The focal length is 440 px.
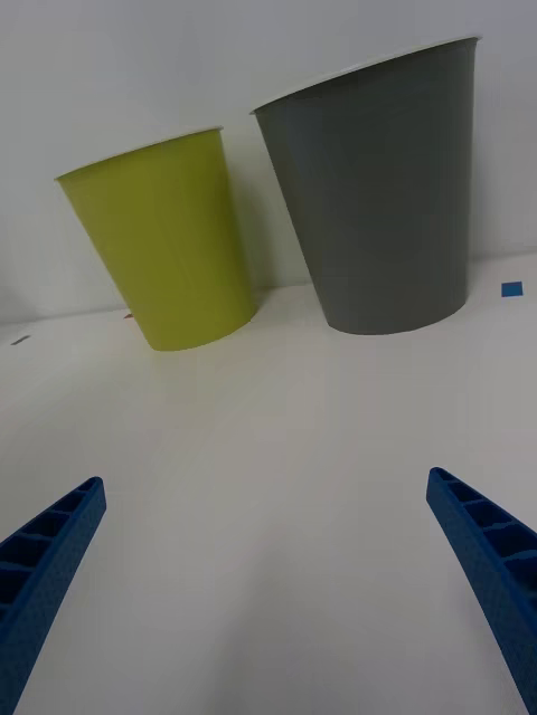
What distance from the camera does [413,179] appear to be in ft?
1.20

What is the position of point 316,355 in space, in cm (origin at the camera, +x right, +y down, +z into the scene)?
(4.9, -0.3, 44.4)

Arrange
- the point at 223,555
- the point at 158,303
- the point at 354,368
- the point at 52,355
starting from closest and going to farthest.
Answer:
the point at 223,555 < the point at 354,368 < the point at 158,303 < the point at 52,355

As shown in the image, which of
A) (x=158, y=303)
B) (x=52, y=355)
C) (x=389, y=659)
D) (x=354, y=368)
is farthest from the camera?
(x=52, y=355)

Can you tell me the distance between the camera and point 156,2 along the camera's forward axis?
518 mm

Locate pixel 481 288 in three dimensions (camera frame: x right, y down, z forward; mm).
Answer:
(235, -77, 478)

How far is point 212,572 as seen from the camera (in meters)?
0.25

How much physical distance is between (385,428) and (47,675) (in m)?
0.24

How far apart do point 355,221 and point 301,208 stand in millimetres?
57

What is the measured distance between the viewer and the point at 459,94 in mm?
350

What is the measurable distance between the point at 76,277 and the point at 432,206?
67.2 cm

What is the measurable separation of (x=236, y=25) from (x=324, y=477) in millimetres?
515

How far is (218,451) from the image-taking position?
0.34 meters

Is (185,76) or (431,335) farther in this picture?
(185,76)

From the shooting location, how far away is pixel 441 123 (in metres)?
0.35

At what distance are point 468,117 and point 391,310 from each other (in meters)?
0.18

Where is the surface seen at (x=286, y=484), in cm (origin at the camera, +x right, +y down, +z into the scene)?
(1.3, 8.4, 29.2)

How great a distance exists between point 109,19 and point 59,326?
498 mm

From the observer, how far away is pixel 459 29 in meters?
0.44

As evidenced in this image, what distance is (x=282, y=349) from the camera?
1.570 ft

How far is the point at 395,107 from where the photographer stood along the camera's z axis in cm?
33.4

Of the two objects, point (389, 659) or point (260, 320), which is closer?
point (389, 659)

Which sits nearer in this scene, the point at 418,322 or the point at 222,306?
the point at 418,322
